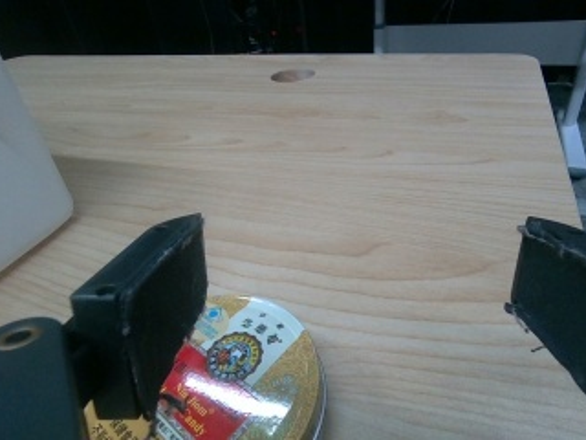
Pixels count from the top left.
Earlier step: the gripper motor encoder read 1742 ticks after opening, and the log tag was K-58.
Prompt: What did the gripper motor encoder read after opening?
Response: 1742 ticks

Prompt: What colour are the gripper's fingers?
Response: Black

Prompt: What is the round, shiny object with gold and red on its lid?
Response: A candy tin

Prompt: the depth at the tin located at x=244, y=376 (inches)?
Response: Approximately 4.8 inches

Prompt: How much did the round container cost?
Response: Can't tell from the photo

